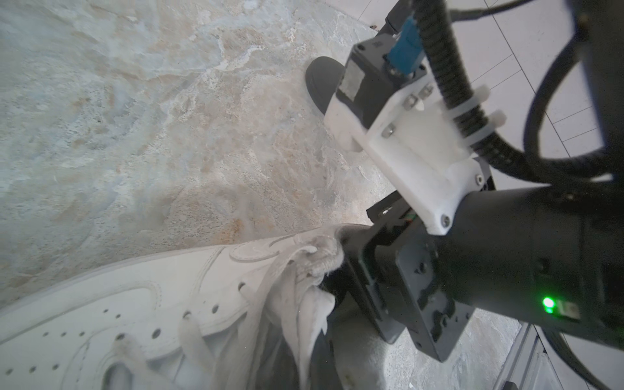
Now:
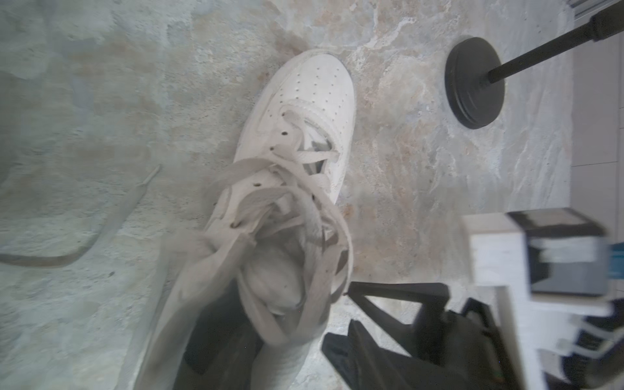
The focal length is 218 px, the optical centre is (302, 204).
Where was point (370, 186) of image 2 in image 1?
[258, 195]
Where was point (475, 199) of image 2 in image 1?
[374, 185]
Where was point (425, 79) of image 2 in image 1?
[289, 92]
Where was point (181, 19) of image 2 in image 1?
out of view
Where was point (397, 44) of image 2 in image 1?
[251, 66]
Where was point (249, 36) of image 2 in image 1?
[54, 65]
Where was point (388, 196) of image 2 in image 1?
[283, 200]
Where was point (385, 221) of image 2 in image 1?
[286, 226]
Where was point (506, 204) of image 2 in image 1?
hidden
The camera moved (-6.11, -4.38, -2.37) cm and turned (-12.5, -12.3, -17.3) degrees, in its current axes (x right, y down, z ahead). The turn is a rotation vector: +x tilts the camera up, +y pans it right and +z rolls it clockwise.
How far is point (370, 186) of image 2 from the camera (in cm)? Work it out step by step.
Same point in image 1: (258, 195)
Lens distortion: small
With the camera's turn undone = (258, 195) rotated by (12.5, 12.3, 17.3) degrees = (316, 141)
Shift in x = 316 - 370 = -54 px
Pixels from centre = 316 - 302 = 14 px
Depth = (focal length · move right - pixels from centre · move ahead) / shift = (218 · (-6.11) - 14 · (-2.37)) / (-54) = (-1331.98 - (-33.18)) / (-54) = -1298.8 / (-54) = 24.1 cm
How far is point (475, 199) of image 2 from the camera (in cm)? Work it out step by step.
Same point in image 1: (374, 185)
Lens distortion: small
With the camera's turn undone = (374, 185) rotated by (12.5, 12.3, 17.3) degrees = (445, 165)
Shift in y = 165 - 199 = -34 px
Pixels from centre = 165 - 204 = -39 px
Depth = (focal length · move down - pixels from centre · move ahead) / shift = (218 · (-4.38) - (-39) · (-2.37)) / (-34) = (-954.84 - 92.43) / (-34) = -1047.27 / (-34) = 30.8 cm
